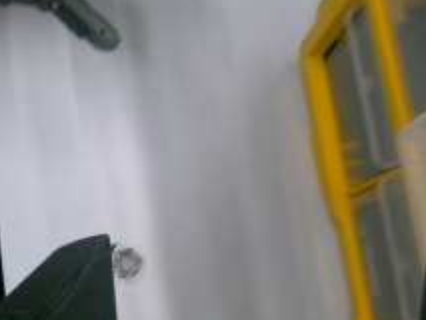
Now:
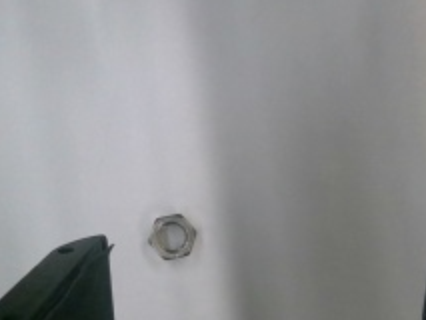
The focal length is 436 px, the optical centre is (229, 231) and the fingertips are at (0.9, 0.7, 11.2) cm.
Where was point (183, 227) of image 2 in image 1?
[133, 256]
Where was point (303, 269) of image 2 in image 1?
[214, 284]
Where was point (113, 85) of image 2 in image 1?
[88, 164]
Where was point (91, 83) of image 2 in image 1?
[74, 163]
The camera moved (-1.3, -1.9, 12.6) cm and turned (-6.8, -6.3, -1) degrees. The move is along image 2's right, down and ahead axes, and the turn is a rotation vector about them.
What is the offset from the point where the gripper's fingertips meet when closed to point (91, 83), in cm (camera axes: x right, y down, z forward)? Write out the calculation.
Same point in image 1: (74, 163)
Lens distortion: small
With the camera's turn undone = (74, 163) rotated by (6.8, 6.3, 1) degrees = (125, 110)
Disparity in x = 125 − 91 = 34 px
Pixels from centre = 125 − 229 = -104 px
Depth = (focal length × move right − pixels from centre × move ahead) / disparity = (436 × (-1.3) − (-104) × 12.6) / 34 = (-566.8 − (-1310.4)) / 34 = 743.6 / 34 = 21.9 cm
Right of the camera = (x − centre x) × depth / focal length = (91 − 229) × 21.9 / 436 = -6.9 cm
Down from the camera = (y − centre y) × depth / focal length = (83 − 231) × 21.9 / 436 = -7.4 cm
Offset = (right, down, depth) − fingertips = (-6.9, -7.4, 21.9) − (0.9, 0.7, 11.2) = (-7.8, -8.1, 10.7) cm
Between the fingers? no
